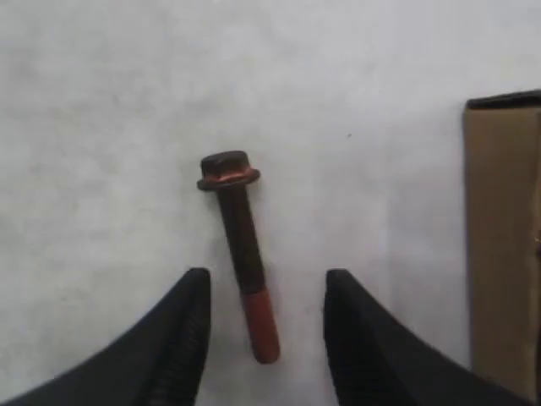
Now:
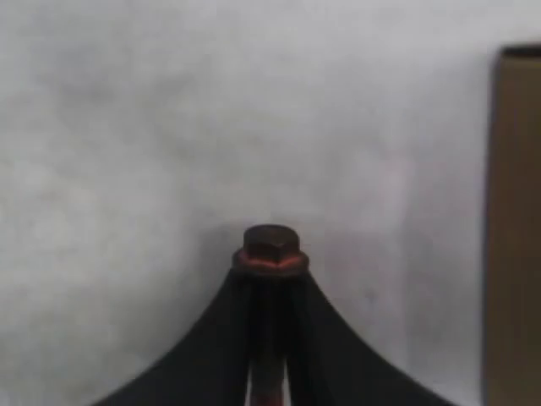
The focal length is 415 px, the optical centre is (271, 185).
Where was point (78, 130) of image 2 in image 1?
[141, 142]
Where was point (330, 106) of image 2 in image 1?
[353, 147]
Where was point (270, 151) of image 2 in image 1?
[296, 180]
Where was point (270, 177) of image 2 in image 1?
[294, 203]
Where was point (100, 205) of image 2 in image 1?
[147, 207]
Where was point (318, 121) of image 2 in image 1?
[341, 159]
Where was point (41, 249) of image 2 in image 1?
[93, 239]
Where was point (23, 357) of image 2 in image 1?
[57, 336]
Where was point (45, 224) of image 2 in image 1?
[100, 217]
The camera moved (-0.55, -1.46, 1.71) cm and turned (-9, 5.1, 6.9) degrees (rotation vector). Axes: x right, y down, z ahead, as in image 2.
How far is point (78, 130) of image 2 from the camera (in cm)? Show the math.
Same point in image 1: (141, 142)
Lens distortion: small
Without the rotation = (141, 142) rotated by (9, -5.1, -6.9) degrees = (86, 91)
Shift in y = 91 - 130 = -39 px
Pixels from centre = 91 - 185 = -94 px
Depth = (focal length * move down - pixels from centre * move ahead) / shift = (415 * (-1.46) - (-94) * 1.71) / (-39) = (-605.9 - (-160.74)) / (-39) = -445.16 / (-39) = 11.4 cm
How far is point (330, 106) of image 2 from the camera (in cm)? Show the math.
Same point in image 1: (353, 147)
Lens distortion: small
Without the rotation = (353, 147) rotated by (9, -5.1, -6.9) degrees = (308, 73)
Shift in y = 73 - 106 = -33 px
Pixels from centre = 73 - 185 = -112 px
Depth = (focal length * move down - pixels from centre * move ahead) / shift = (415 * (-1.46) - (-112) * 1.71) / (-33) = (-605.9 - (-191.52)) / (-33) = -414.38 / (-33) = 12.6 cm
